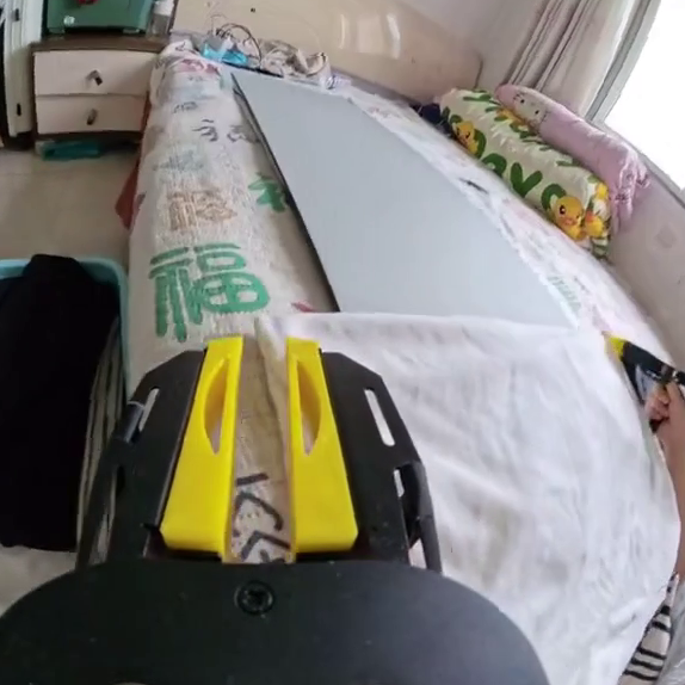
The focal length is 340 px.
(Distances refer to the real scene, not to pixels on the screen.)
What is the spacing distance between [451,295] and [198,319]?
45.1 cm

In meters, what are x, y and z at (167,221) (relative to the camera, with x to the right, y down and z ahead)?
(-0.286, -0.206, 0.486)

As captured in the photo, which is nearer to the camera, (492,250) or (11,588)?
(11,588)

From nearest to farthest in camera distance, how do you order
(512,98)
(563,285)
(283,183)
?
(283,183) < (563,285) < (512,98)

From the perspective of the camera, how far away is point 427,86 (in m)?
2.90

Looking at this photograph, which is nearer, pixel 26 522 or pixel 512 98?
pixel 26 522

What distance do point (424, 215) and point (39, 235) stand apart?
5.545 feet

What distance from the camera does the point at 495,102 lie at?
2.30 meters

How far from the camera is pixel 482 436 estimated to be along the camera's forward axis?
1.284 ft

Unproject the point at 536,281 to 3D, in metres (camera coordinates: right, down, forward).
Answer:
(0.581, -0.172, 0.917)

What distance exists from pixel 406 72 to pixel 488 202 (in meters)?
2.46

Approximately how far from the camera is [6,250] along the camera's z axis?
98.5cm

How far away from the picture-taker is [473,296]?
2.141 feet

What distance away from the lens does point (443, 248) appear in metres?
0.74

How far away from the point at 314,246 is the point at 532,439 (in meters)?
0.44

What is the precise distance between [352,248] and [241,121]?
0.71 m

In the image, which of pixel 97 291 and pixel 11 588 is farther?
pixel 97 291

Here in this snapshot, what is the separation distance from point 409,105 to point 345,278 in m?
3.12

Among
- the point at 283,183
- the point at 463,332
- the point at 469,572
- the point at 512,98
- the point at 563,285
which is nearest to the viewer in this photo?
the point at 469,572

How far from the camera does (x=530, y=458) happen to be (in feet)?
1.30

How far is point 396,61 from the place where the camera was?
102.07 inches

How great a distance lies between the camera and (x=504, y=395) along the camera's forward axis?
450 millimetres

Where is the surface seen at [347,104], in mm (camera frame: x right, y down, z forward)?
(99, -1371, 1675)
